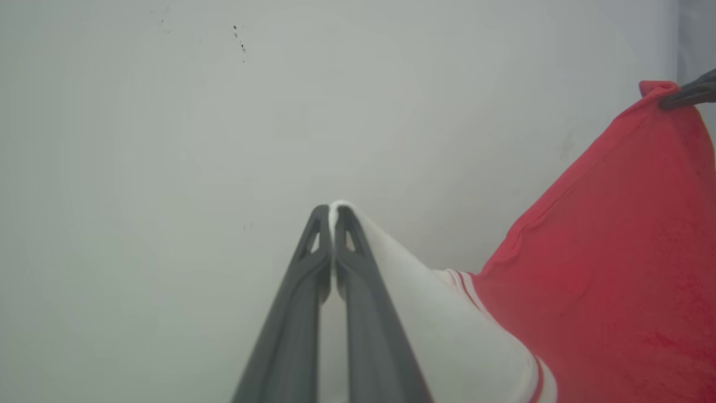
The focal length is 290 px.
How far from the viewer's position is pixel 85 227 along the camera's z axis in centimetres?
39.7

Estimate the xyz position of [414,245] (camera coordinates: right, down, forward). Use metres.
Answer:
(0.109, 0.083, 0.570)

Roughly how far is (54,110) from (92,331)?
337 millimetres

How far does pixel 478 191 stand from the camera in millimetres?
585

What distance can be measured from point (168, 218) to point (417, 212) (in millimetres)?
417

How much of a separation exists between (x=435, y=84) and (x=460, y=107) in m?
0.07

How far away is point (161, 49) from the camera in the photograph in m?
0.38

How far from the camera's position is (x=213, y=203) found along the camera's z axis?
44.2 cm

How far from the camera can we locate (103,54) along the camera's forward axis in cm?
35.5

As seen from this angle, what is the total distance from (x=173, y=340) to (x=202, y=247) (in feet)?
0.57

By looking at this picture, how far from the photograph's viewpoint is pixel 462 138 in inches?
21.48

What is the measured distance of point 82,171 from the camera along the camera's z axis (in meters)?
0.38

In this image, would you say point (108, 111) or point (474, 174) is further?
point (474, 174)

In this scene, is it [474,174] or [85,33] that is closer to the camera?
[85,33]

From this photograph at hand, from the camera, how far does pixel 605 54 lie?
0.60 metres

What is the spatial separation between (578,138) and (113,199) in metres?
0.87

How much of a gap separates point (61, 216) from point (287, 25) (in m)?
0.42

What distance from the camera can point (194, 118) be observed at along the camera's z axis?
0.41 m

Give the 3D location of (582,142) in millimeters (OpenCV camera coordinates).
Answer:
(492, -129, 637)

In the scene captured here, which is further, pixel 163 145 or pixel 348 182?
pixel 348 182

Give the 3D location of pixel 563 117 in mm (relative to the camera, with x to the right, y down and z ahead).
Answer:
(430, -176, 606)
